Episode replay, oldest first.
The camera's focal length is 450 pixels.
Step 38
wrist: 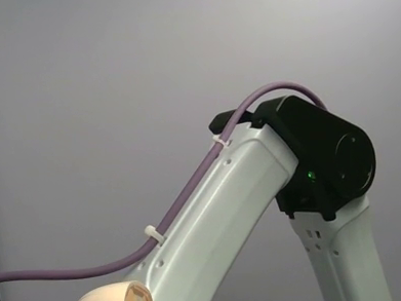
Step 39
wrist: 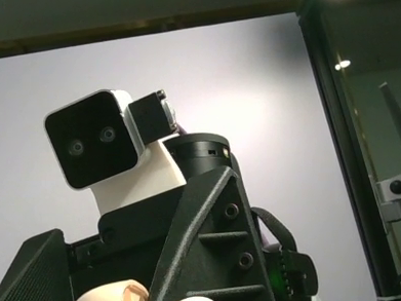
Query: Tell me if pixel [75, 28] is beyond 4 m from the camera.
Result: No.
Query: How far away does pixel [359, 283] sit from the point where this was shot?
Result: 0.684 m.
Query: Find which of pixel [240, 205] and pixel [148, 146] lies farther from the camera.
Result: Pixel [148, 146].
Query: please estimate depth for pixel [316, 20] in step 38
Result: 0.779 m.
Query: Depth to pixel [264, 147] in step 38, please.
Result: 0.349 m.
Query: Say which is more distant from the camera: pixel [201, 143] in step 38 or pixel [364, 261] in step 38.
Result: Pixel [201, 143] in step 38.
